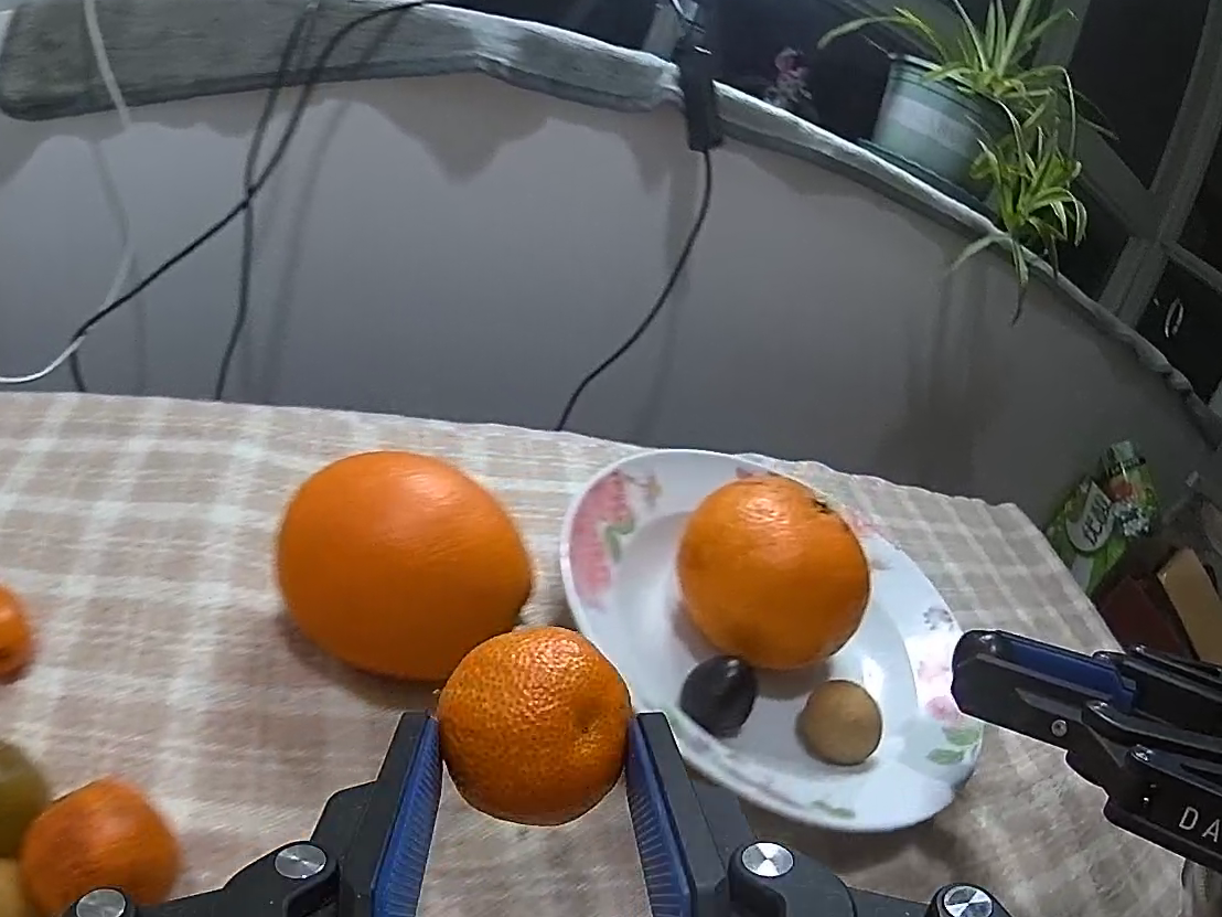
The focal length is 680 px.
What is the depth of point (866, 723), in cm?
20.6
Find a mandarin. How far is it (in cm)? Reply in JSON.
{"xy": [535, 725], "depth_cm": 11.0}
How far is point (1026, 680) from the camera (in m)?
0.158
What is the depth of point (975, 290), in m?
0.478
